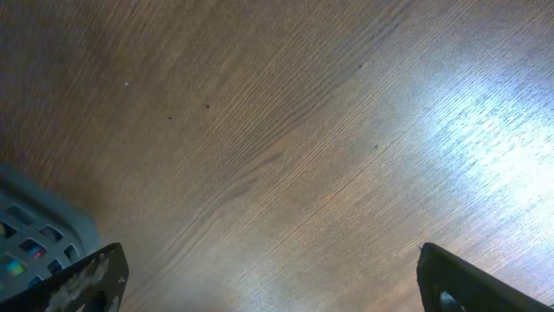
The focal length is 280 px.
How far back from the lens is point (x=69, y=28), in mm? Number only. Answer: 254
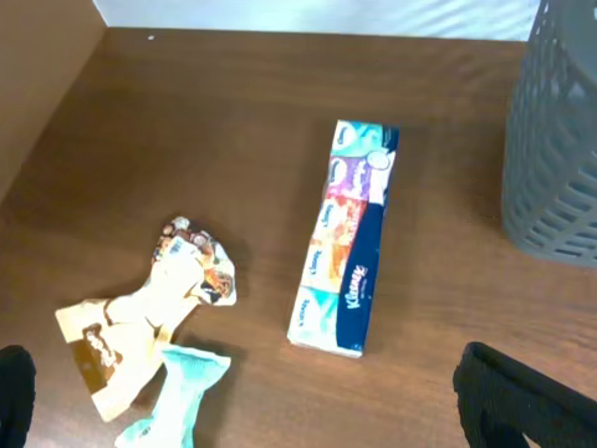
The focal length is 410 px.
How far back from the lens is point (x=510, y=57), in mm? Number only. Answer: 582
